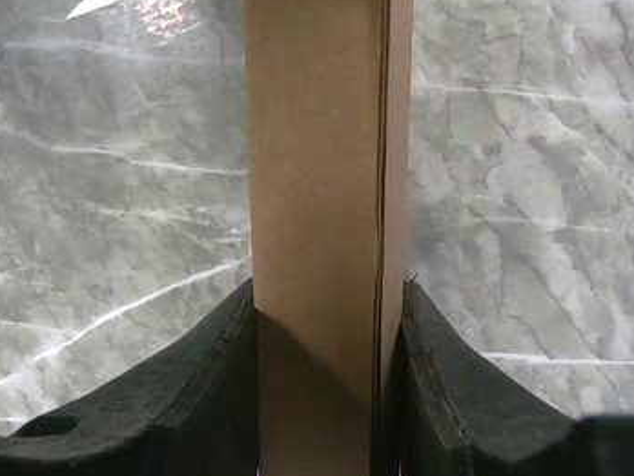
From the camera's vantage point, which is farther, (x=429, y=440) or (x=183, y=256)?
(x=183, y=256)

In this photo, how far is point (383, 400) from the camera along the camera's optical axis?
12.4cm

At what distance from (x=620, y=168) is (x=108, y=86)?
0.467 feet

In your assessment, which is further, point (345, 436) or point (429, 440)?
point (345, 436)

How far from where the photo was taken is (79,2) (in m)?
0.19

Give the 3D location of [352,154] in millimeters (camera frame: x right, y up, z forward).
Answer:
(6, 13, 112)

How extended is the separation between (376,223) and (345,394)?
0.100 feet

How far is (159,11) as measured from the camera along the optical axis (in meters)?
0.19

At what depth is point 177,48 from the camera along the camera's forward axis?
7.62 inches

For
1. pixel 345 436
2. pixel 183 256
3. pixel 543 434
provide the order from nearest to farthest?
pixel 543 434, pixel 345 436, pixel 183 256

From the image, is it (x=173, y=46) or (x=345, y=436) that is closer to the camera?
(x=345, y=436)

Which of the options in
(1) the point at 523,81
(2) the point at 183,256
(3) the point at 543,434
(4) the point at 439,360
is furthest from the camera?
(2) the point at 183,256

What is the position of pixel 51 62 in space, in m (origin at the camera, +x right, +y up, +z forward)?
(-0.072, 0.048, 0.198)

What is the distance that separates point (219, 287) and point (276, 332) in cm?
9.0

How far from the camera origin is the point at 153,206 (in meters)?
0.21

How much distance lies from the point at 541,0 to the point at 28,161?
14.8cm

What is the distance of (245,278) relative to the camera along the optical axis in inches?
8.23

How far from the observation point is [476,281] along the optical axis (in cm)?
20.4

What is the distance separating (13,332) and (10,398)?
22mm

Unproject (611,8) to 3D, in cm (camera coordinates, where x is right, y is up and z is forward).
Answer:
(7.7, 6.0, 18.1)

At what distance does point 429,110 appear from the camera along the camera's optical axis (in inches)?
7.55

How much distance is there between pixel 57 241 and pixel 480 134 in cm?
12.4

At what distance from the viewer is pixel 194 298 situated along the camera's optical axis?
0.21m
